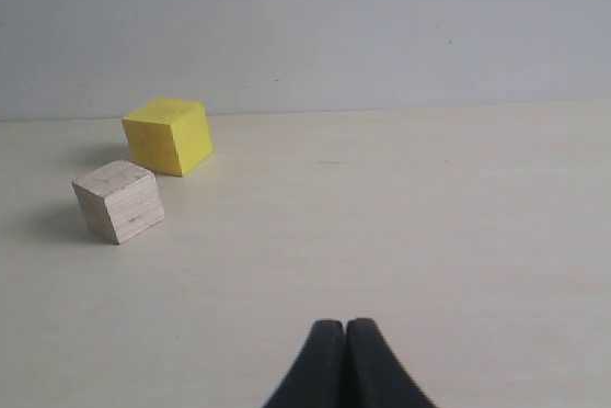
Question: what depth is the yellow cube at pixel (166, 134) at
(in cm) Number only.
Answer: 54.5

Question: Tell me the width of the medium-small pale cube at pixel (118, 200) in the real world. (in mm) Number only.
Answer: 71

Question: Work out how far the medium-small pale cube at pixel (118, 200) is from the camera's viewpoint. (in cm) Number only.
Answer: 45.8

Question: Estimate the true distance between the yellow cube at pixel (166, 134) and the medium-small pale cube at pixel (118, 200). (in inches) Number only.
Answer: 4.4

